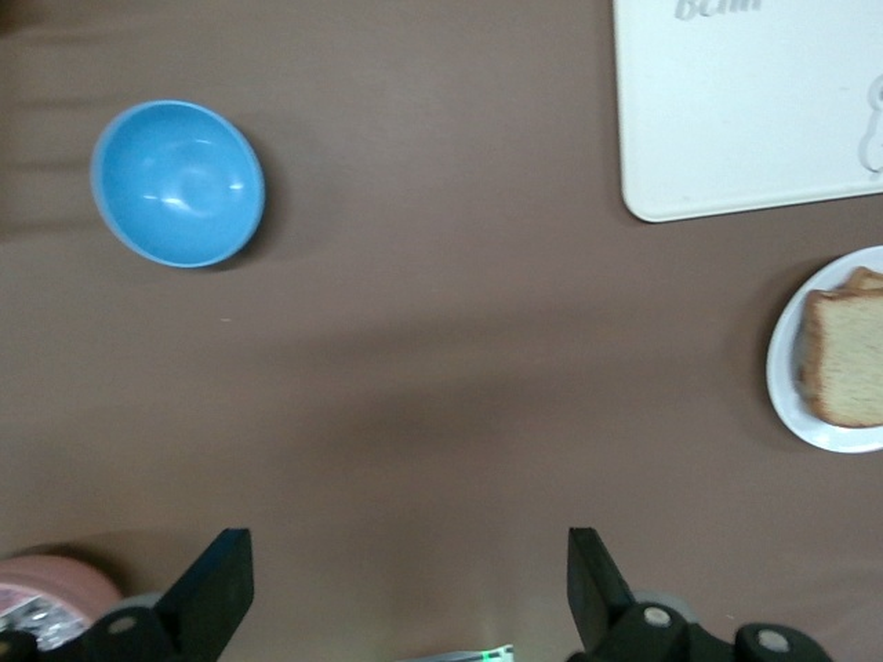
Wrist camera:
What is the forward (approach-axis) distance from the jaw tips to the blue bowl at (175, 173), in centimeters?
approx. 32.8 centimeters
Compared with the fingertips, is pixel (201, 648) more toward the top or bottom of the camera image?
bottom
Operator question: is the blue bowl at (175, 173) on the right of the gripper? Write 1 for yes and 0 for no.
0
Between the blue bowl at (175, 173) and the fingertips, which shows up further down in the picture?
the fingertips
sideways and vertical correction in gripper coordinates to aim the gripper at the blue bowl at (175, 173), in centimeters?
left by 23.2 centimeters, up by 18.1 centimeters
